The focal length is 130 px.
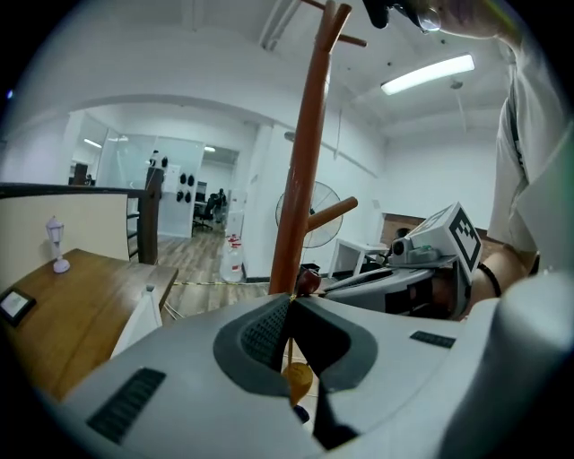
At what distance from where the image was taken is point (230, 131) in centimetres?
280.3

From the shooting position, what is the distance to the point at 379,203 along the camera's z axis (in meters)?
2.558

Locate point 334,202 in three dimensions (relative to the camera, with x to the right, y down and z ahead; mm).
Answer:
(555, -306, 1547)

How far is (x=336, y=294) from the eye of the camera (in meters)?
0.108

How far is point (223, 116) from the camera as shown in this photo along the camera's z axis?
8.592ft

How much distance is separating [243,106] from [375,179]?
2707 millimetres

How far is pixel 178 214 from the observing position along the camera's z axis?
9.035 ft

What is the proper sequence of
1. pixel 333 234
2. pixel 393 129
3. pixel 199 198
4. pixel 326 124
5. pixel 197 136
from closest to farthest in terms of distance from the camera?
pixel 333 234 < pixel 326 124 < pixel 393 129 < pixel 197 136 < pixel 199 198

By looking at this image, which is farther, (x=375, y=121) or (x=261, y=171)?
(x=375, y=121)

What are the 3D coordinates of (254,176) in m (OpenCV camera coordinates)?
(-0.574, -0.874, 2.164)

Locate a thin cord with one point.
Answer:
(290, 351)

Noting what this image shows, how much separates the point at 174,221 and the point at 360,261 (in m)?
4.026

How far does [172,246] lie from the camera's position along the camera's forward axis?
2.220m

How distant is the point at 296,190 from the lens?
14.6cm

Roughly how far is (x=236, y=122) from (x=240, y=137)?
1.433ft

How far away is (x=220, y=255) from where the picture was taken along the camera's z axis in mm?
2437

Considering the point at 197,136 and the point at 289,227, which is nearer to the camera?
the point at 289,227

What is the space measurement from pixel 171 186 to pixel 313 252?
348.2 centimetres
